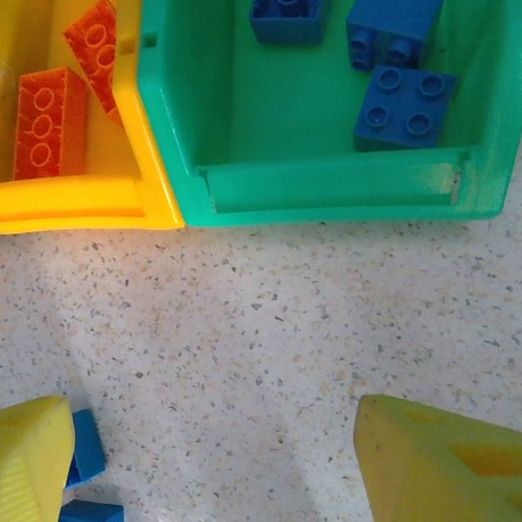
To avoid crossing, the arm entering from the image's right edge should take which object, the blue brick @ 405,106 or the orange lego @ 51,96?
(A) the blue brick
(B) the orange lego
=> (A) the blue brick
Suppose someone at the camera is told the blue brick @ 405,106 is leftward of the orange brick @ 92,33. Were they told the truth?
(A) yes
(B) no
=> (B) no
